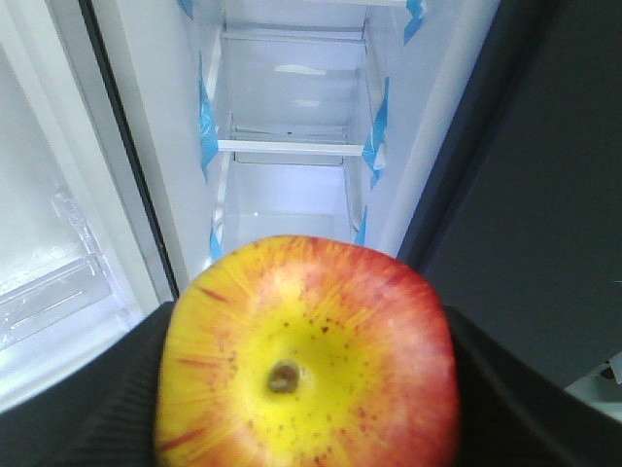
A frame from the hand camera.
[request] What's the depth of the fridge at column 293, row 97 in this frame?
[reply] 1.124 m
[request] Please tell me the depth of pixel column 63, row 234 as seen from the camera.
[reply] 0.531 m
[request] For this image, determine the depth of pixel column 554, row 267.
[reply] 0.702 m
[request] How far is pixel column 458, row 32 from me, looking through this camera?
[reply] 0.505 m
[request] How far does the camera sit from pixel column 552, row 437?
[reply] 0.068 m
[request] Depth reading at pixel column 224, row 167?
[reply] 1.046 m
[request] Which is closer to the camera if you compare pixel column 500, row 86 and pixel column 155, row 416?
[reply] pixel column 155, row 416
